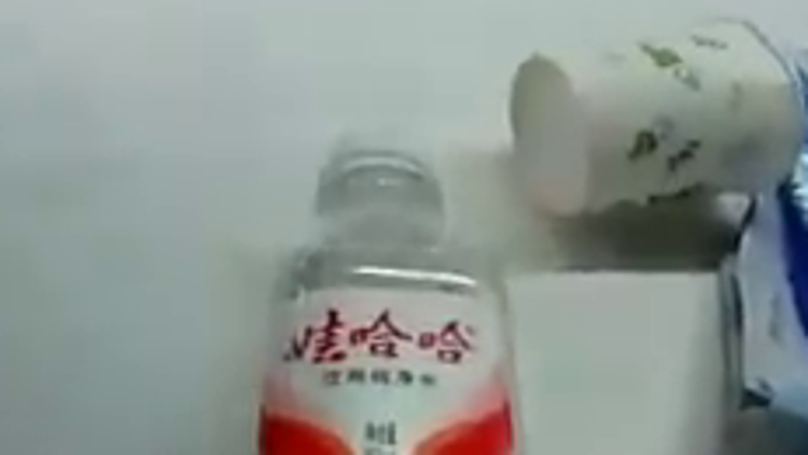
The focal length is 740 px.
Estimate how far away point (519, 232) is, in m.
0.24
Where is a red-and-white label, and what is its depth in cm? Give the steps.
Location: (390, 386)
Opposite edges: (264, 407), (508, 407)
Size in pixels = 508 - 264 = 244 px
Actual size ≈ 4.6 cm
Depth = focal length * actual size / size in pixels = 740 * 4.6 / 244 = 14.0 cm
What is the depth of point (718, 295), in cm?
23.5
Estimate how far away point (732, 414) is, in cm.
20.7
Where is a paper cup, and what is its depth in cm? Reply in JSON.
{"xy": [655, 117], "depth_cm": 20.4}
